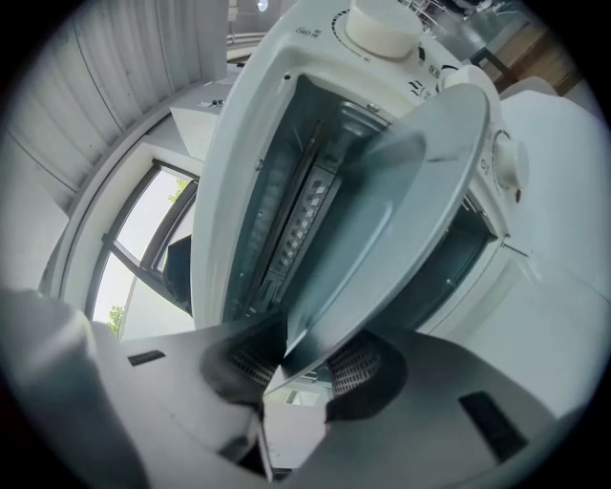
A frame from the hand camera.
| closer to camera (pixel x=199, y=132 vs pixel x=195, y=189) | pixel x=199, y=132 |
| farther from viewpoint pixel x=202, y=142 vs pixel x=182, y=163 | pixel x=182, y=163 |
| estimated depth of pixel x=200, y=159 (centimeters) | 81 |
